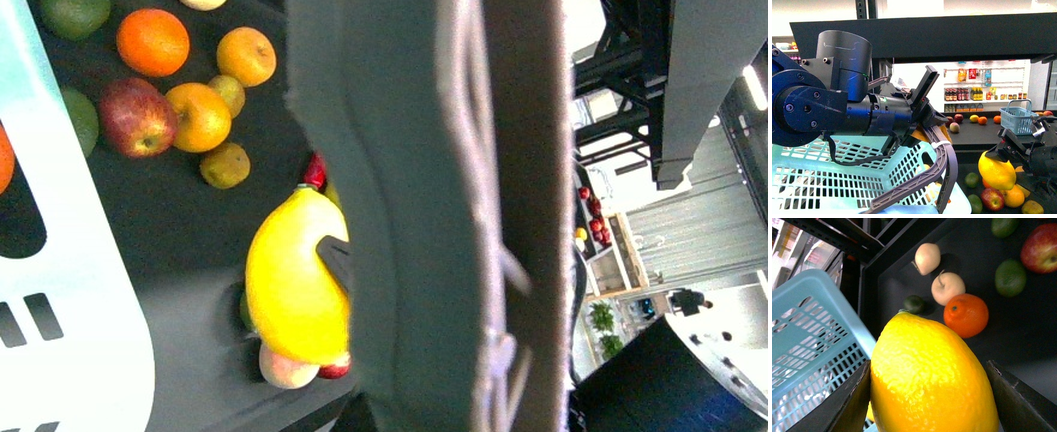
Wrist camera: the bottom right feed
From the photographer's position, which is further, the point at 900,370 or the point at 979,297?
the point at 979,297

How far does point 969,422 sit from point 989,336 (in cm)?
35.0

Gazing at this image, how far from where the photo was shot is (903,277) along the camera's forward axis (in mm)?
669

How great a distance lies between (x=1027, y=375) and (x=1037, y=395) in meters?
0.301

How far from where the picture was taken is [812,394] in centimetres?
38.4

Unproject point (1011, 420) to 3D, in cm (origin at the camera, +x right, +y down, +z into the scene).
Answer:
(4.2, 4.1, 7.7)

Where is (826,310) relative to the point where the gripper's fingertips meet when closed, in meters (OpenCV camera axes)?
(-0.154, -0.051, 0.193)

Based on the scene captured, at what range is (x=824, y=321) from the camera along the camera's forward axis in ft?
1.046

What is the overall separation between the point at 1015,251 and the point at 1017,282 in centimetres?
9.7

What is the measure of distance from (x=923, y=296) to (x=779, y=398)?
0.448 m

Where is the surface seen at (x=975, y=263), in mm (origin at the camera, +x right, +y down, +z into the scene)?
(158, -166, 457)

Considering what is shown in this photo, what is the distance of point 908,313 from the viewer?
0.344 ft

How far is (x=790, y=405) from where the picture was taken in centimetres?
38.1

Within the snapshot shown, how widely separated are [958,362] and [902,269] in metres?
0.665

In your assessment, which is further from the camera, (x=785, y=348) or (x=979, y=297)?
(x=979, y=297)

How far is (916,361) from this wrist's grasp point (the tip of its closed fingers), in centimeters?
2.6

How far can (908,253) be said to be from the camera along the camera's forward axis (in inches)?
26.95

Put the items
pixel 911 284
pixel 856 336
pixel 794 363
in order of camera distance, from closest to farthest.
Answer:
pixel 856 336 → pixel 794 363 → pixel 911 284

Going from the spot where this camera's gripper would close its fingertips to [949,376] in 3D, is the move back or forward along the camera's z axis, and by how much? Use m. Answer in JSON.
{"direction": "back", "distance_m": 0.028}

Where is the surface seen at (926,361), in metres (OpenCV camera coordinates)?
(0.005, 0.014, 0.076)

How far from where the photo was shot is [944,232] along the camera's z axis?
0.570 metres

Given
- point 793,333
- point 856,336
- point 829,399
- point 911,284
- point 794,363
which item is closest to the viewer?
point 829,399

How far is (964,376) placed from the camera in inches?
2.90

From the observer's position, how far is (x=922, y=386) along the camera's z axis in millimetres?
72

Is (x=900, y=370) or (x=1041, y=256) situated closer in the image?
(x=900, y=370)

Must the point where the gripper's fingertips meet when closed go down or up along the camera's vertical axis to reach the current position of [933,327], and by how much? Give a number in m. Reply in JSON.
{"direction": "up", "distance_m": 0.022}
